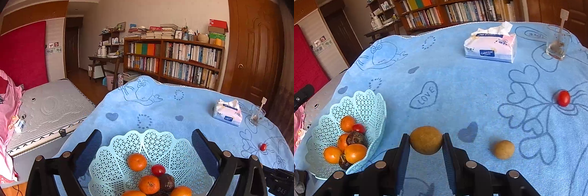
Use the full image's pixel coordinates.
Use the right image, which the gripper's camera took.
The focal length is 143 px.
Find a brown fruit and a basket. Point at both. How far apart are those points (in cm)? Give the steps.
Brown fruit: pixel (426, 140), depth: about 10.9 cm
Basket: pixel (371, 101), depth: about 30.3 cm
Difference across the image: about 12.5 cm
Depth difference = 30.3 - 10.9 = 19.4 cm
Distance = sqrt(difference across the image^2 + depth difference^2) = sqrt(12.5^2 + 19.4^2) = 23.1 cm
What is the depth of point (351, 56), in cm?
472.4
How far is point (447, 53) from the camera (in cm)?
40.3
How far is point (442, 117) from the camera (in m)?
0.247
